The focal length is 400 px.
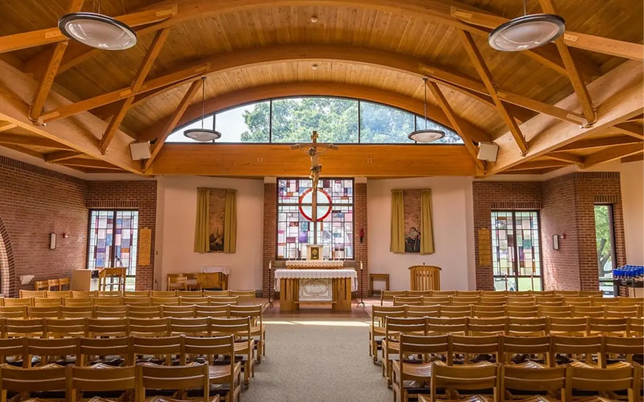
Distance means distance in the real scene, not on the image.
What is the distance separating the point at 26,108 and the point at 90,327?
3381 mm

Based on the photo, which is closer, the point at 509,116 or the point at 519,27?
the point at 519,27

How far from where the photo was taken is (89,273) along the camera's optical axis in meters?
9.90

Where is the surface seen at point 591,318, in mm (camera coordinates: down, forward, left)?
(1277, 4371, -2923)

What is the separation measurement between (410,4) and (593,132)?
3292 mm

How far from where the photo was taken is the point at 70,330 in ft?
14.1

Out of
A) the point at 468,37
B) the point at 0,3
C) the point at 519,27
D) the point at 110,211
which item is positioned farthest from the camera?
the point at 110,211

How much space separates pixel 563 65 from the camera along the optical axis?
5680 mm

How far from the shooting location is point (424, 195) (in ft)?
39.1

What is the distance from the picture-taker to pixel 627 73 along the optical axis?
5.21 metres

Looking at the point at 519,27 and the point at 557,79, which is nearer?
the point at 519,27

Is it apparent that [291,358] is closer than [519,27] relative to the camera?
No

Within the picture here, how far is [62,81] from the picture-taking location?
6.96 meters

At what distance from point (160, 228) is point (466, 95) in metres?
8.52

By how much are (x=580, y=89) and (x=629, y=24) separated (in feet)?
3.39

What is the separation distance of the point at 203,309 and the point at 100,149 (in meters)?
4.40

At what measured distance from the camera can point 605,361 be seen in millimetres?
3605

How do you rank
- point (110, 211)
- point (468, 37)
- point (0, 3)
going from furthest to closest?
point (110, 211)
point (468, 37)
point (0, 3)

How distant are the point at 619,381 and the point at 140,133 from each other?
33.1ft

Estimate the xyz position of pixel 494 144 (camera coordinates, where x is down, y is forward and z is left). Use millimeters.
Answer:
(-1293, 9211, -3940)

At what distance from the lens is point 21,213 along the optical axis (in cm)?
833

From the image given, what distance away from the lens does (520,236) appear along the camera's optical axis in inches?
459

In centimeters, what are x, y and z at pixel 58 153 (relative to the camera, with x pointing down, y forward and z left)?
(-105, 883, 576)
